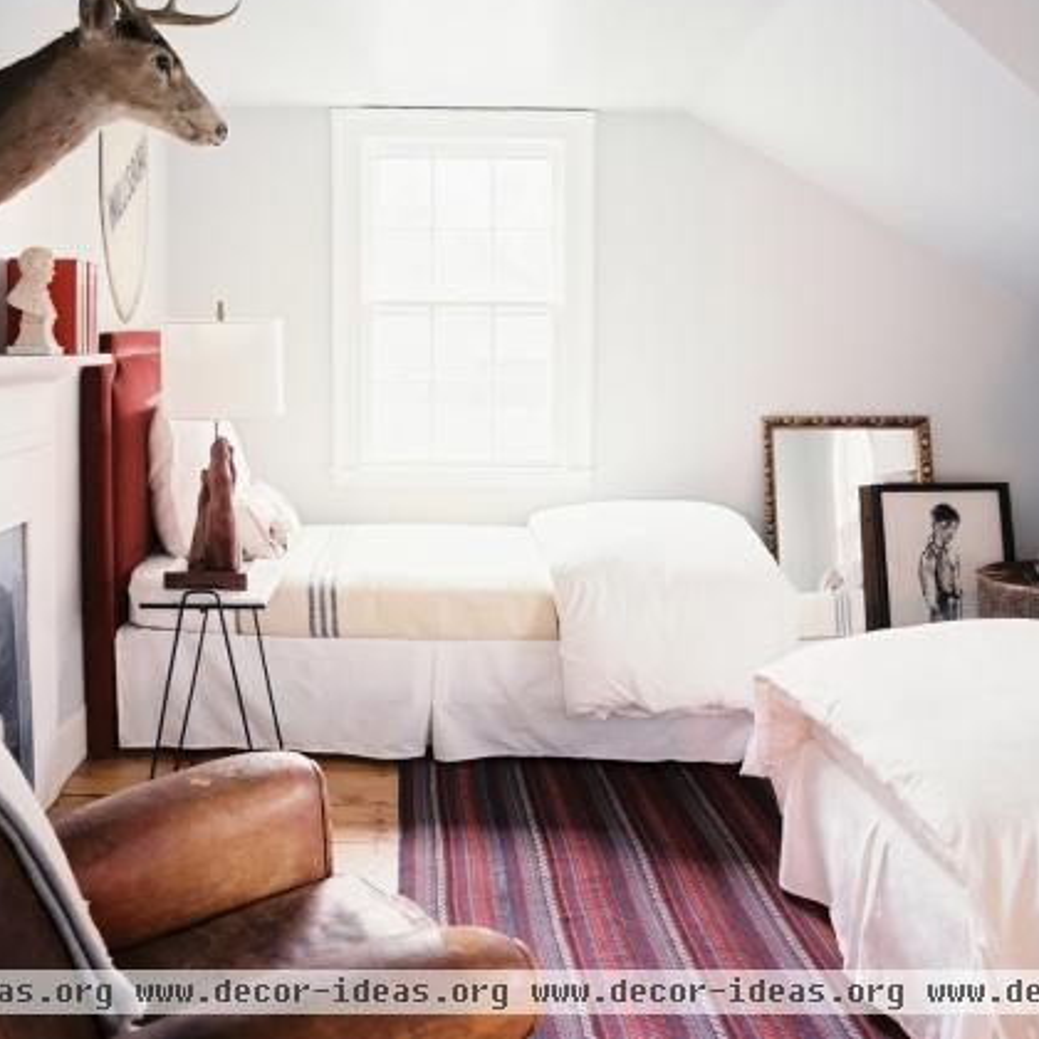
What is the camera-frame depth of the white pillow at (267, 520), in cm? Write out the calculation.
Edge pixels: (258, 480), (258, 559)
Actual size across the view ≈ 26.3 cm
Size in the image = 559 - 480 = 79 px
Focal length ≈ 1210 px
Distance from the camera = focal length * actual size / size in the image = 1210 * 26.3 / 79 = 402.8 cm
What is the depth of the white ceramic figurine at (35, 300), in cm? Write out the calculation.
Edge pixels: (33, 246), (35, 355)
Actual size across the view ≈ 26.1 cm
Size in the image = sqrt((35 - 33)^2 + (355 - 246)^2) = 109 px
Distance from the camera = focal length * actual size / size in the image = 1210 * 26.1 / 109 = 289.7 cm
